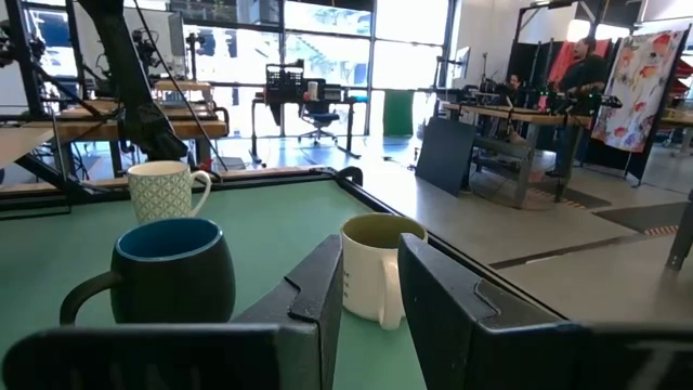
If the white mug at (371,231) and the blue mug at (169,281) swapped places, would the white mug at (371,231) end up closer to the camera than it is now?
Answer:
Yes.
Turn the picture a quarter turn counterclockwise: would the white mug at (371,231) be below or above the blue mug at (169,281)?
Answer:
Above.
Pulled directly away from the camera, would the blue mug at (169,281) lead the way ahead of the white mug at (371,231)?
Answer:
No.
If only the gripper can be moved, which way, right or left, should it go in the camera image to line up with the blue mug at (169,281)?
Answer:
Left.
